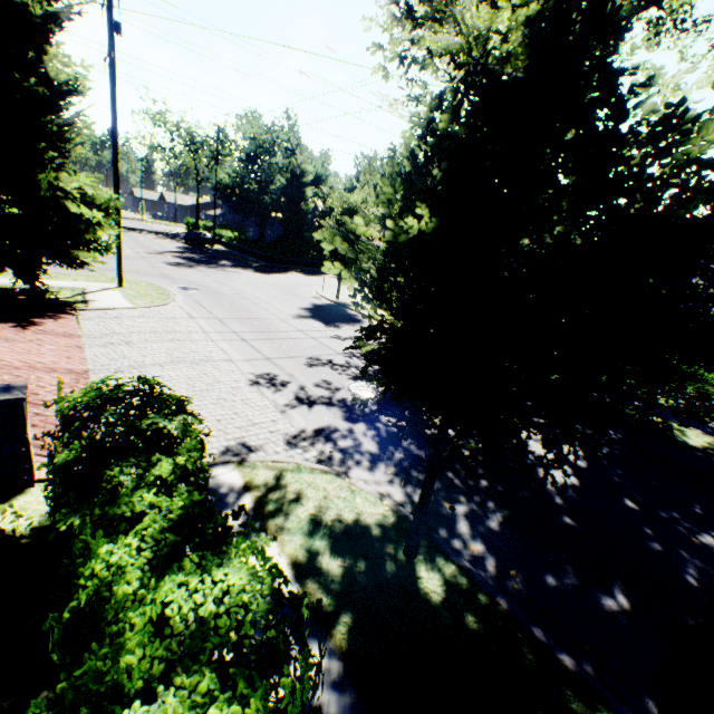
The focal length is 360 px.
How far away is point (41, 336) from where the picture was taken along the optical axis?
30.6 feet

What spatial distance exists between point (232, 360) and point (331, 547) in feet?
22.4

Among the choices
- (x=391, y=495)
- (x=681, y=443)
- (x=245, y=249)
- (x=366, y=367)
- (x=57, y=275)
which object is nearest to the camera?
(x=366, y=367)

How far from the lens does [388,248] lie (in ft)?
155

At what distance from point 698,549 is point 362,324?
13723mm

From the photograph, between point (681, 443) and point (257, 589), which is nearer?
point (257, 589)

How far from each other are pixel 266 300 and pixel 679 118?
18480 mm

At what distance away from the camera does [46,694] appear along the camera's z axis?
9.13 feet

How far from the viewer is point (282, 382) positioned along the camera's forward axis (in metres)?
9.41

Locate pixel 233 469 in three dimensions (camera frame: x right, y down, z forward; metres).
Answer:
(-1.98, 1.80, 5.73)

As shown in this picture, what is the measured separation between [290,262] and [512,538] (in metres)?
35.0

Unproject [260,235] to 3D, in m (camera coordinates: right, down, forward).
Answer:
(-11.62, -14.58, 43.00)

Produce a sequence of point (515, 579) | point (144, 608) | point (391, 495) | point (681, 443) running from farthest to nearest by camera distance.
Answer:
point (681, 443) → point (391, 495) → point (515, 579) → point (144, 608)

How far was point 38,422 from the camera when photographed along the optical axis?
5.97 meters

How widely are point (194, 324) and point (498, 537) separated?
1158 centimetres

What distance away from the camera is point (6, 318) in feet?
32.0

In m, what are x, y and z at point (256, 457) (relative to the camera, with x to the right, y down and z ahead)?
(-1.73, 1.73, 6.10)

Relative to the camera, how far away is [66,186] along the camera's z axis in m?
11.8

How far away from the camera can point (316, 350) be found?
1239 centimetres

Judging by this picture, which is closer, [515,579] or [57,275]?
[515,579]

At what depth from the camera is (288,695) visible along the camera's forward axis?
65.5 inches

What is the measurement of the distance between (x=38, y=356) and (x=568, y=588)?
36.6 feet

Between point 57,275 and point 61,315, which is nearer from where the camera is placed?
point 61,315
